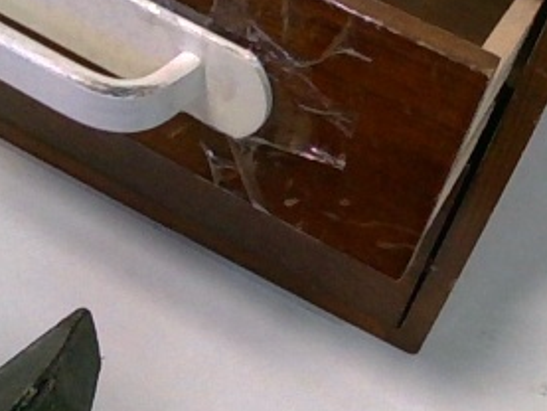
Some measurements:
The distance from the camera to the spot at column 228, row 269 is 0.38 m.
Along the optical axis, the spot at column 0, row 273 lies beyond the spot at column 26, row 30 by 0.12 m.
From the lens, the spot at column 107, row 354 is about 0.34 m away.
